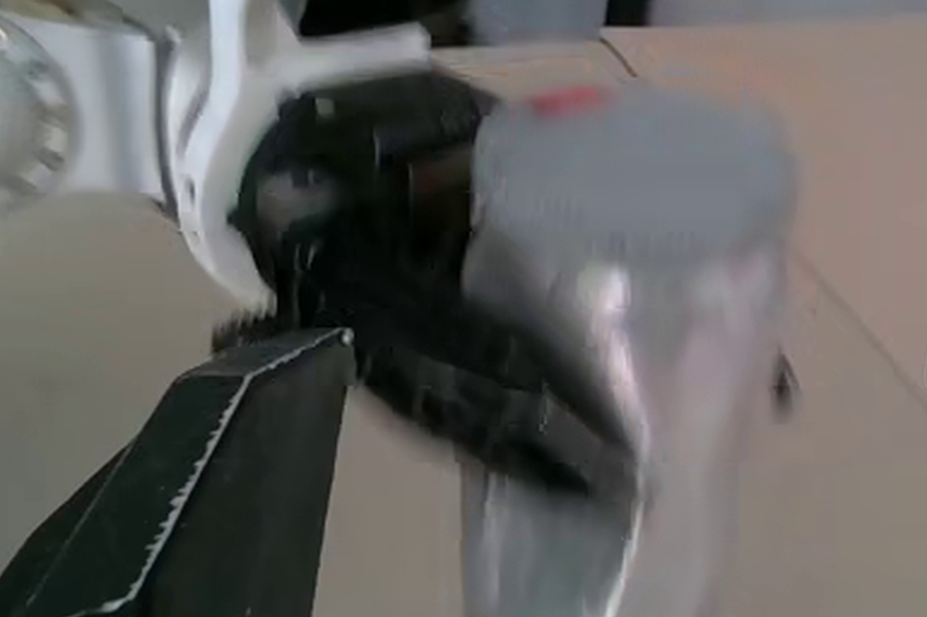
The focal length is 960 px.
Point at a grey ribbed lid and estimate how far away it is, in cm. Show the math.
Location: (685, 186)
Edges: (475, 173), (795, 173)
Apparent size = 795 - 475 = 320 px
True size: about 4.7 cm
Distance = focal length * true size / apparent size = 960 * 4.7 / 320 = 14.1 cm
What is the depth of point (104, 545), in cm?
6.1
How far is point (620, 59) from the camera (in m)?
0.707
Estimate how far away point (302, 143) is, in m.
0.172
